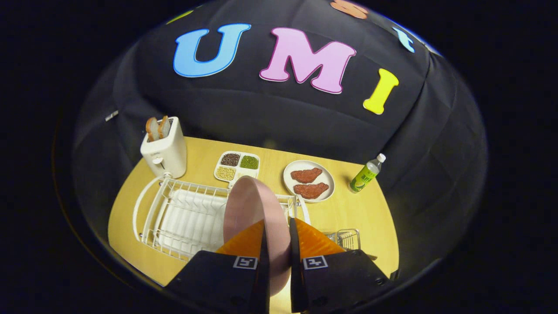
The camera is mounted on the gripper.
- the point at <369, 225> observed depth: 16 in.
- the dish rack located at <174, 213> distance from viewpoint: 12 in.
- depth of the point at <244, 115>: 22 in.
- the point at <379, 189> depth: 23 in.
